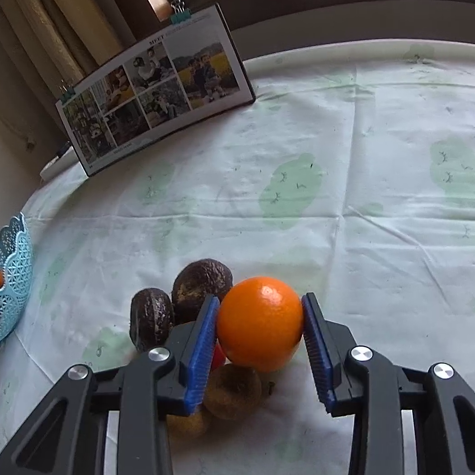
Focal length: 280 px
the orange @ (261,312) width estimate (centimeters):
3.4
